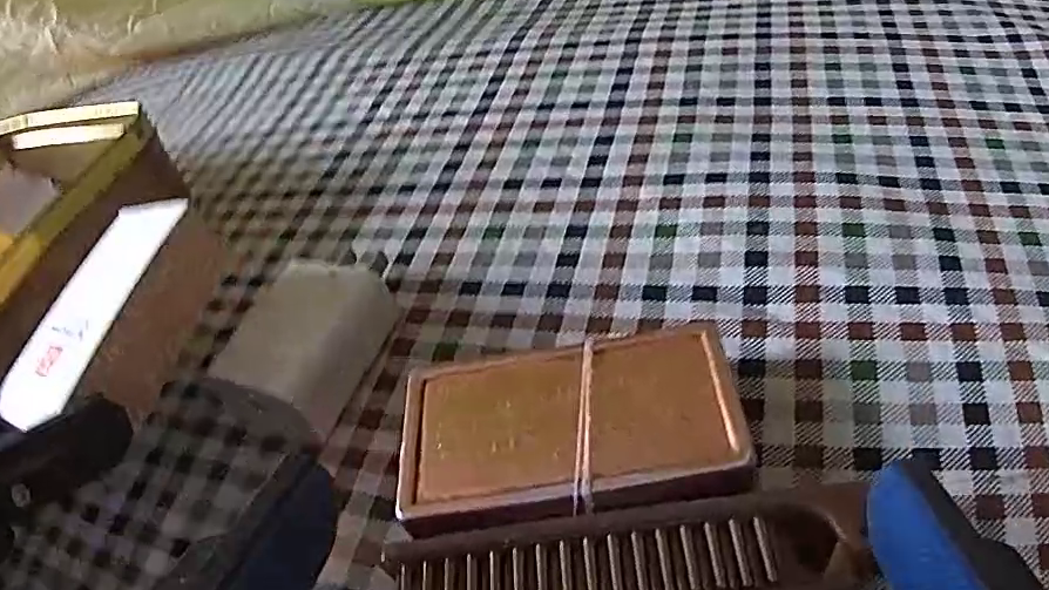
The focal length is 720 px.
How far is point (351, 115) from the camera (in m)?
0.31
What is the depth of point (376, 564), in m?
0.15
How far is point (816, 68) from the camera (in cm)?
26.5
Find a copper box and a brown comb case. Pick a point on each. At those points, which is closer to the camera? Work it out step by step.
Copper box: at (489, 433), depth ~ 14.9 cm
Brown comb case: at (679, 571), depth ~ 12.5 cm
Comparison: 12.5 < 14.9
Closer to the camera: brown comb case
